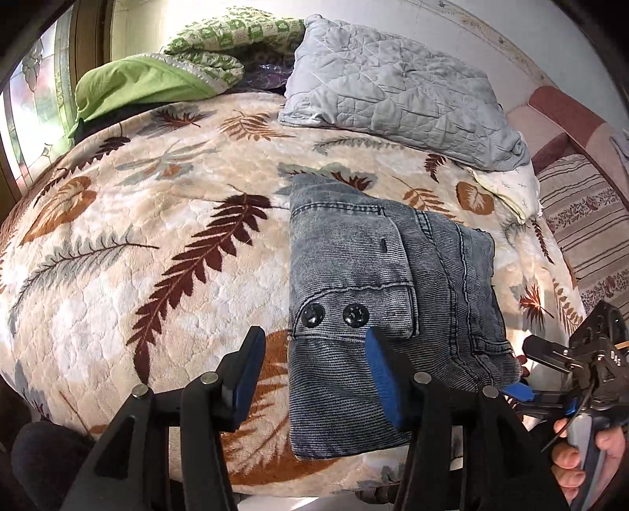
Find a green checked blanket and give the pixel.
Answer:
(185,59)

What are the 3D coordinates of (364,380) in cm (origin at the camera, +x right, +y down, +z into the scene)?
(2.7, 5.8, 11.8)

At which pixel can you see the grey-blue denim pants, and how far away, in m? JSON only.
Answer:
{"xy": [385, 283], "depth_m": 0.148}

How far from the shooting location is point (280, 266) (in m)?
0.213

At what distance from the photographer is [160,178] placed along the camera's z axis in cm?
25.8

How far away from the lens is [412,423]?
6.0cm

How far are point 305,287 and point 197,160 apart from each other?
0.273 meters

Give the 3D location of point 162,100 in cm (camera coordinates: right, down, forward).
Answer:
(-32.5, -36.7, 34.3)

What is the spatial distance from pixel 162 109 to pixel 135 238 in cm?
36.8

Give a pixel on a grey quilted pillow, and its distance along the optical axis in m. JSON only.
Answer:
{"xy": [397, 90], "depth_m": 0.374}

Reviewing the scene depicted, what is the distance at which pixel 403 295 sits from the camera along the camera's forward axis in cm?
14.5

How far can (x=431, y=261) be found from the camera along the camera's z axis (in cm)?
17.1

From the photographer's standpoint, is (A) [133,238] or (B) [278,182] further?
(B) [278,182]

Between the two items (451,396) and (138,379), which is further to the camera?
(138,379)

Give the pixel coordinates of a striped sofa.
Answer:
(586, 220)

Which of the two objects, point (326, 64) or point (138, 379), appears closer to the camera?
point (138, 379)

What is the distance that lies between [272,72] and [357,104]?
30.8cm

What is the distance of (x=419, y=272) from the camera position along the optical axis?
0.162 meters

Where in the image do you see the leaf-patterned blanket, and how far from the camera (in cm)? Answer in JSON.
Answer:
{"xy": [157, 244], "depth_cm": 19.7}

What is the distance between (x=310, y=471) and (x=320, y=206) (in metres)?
0.206

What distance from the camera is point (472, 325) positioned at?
160mm

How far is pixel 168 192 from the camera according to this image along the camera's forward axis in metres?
0.227
